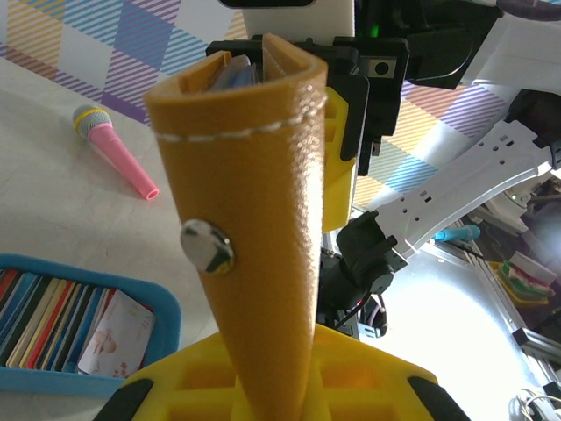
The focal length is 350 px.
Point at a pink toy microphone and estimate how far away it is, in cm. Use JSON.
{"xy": [114, 151], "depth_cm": 50.0}
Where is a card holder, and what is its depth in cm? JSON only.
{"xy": [254, 219], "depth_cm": 4.4}
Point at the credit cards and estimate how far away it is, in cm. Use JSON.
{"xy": [53, 320], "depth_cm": 29.7}
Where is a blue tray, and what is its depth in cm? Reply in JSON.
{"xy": [166, 309], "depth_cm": 35.6}
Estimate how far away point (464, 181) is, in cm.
40.5
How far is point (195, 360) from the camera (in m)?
0.07
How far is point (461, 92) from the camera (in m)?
0.66
